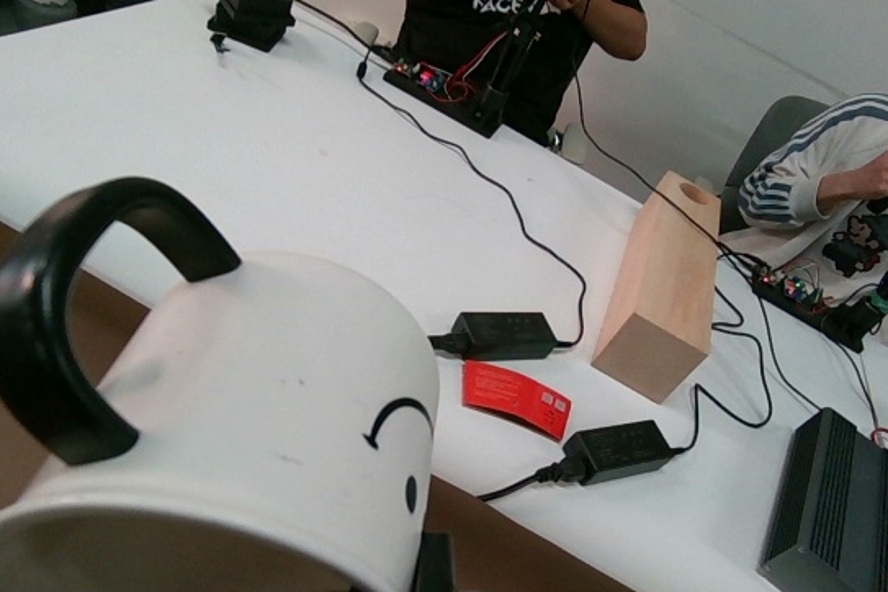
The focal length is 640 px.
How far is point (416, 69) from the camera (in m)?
1.01
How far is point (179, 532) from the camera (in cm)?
16.6
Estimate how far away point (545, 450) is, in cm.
61.1
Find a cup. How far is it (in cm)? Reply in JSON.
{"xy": [251, 437], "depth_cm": 11.0}
